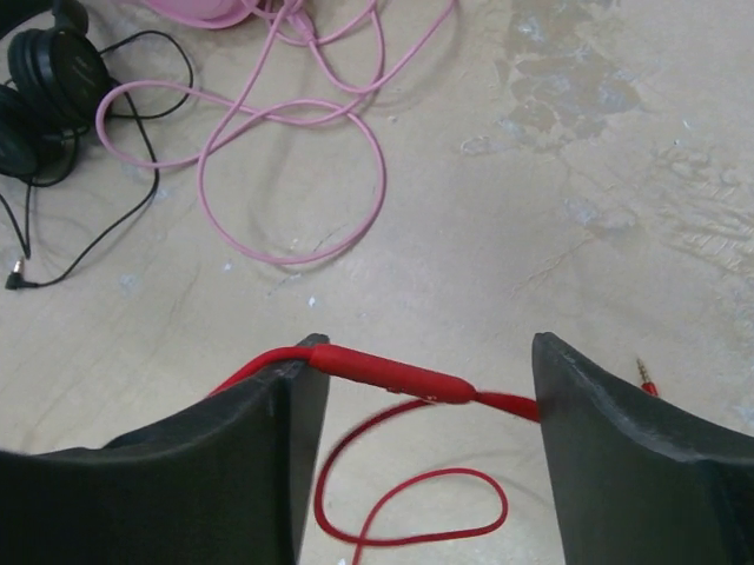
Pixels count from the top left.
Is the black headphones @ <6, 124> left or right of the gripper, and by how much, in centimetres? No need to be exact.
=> Left 30 centimetres
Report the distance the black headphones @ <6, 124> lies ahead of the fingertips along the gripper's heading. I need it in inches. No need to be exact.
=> Approx. 9 inches
